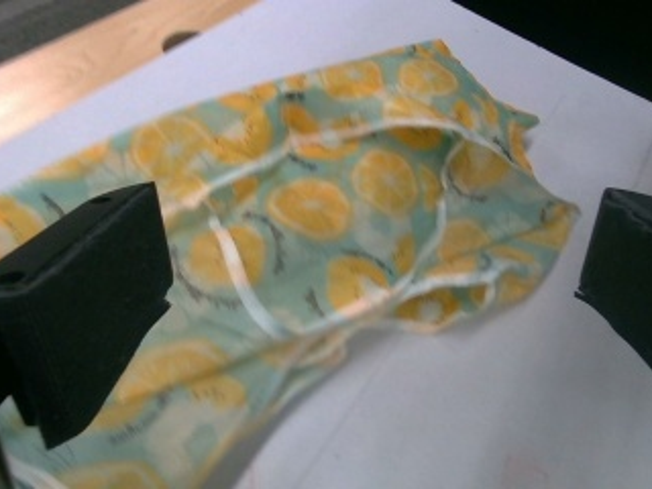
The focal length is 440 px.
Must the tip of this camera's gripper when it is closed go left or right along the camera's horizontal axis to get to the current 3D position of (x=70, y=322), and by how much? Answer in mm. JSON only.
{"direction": "left", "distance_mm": 46}

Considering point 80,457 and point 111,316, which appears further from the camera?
point 80,457

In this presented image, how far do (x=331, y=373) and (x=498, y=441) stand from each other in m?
0.102

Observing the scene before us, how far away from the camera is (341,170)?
28.7cm

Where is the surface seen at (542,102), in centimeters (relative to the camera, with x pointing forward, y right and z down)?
(41.5, 20.9, -13.6)

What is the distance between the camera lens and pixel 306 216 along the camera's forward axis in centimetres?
26.2

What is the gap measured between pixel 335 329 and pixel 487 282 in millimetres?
115

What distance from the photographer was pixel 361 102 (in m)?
0.300

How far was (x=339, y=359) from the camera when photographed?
0.846ft

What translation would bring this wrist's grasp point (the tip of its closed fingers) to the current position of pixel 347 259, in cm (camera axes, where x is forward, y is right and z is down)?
(14.7, 0.3, 1.3)

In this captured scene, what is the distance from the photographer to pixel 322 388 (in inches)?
9.93

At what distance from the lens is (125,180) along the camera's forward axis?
259mm

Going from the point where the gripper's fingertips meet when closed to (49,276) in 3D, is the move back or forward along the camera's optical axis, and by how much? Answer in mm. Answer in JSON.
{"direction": "back", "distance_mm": 47}

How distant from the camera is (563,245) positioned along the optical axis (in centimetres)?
31.6

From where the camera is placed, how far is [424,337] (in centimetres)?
27.5

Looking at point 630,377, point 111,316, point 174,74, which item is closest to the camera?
point 111,316

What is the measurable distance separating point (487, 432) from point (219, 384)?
153mm

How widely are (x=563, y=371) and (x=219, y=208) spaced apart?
235mm

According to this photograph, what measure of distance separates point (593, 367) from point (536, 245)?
3.54 inches

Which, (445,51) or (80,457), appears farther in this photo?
(445,51)

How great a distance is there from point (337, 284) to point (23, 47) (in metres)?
1.474

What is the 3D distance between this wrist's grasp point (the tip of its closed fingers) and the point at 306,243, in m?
0.149

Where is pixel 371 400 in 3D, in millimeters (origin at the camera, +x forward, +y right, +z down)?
(251, 26, 89)

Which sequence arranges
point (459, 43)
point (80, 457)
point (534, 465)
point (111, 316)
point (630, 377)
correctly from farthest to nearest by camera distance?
1. point (459, 43)
2. point (630, 377)
3. point (534, 465)
4. point (80, 457)
5. point (111, 316)

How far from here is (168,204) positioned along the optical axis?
0.254 metres

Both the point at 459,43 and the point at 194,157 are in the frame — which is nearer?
the point at 194,157

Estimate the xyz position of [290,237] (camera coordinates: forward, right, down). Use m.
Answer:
(0.255, -0.020, -0.004)
